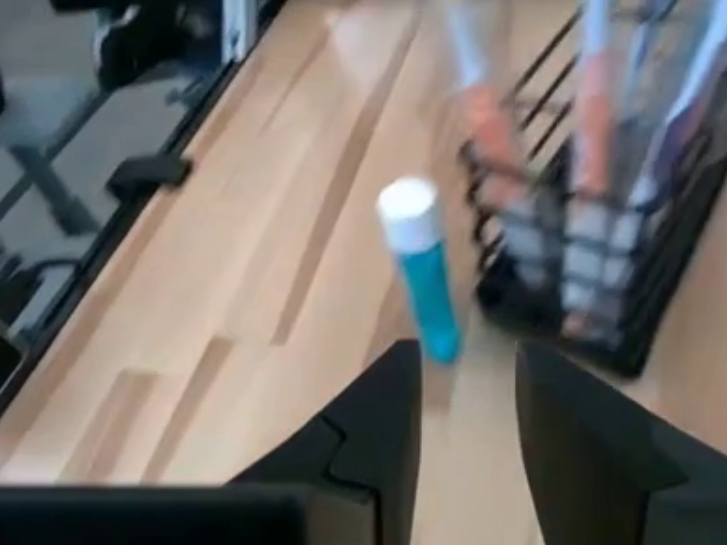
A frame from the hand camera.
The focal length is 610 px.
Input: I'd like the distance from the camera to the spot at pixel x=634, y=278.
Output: That's 21.9 centimeters.
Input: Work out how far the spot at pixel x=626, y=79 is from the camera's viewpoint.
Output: It's roughly 19.0 centimeters from the lens.
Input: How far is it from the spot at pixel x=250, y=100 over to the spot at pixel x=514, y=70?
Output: The distance is about 20.1 centimeters.
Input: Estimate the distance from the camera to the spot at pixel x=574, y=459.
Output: 7.3 centimeters.
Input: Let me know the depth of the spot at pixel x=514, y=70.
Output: 41.8 centimeters, roughly.
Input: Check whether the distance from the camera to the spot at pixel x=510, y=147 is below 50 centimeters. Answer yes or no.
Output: yes
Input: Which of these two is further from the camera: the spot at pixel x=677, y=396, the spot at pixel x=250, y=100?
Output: The spot at pixel x=250, y=100, I'd say.
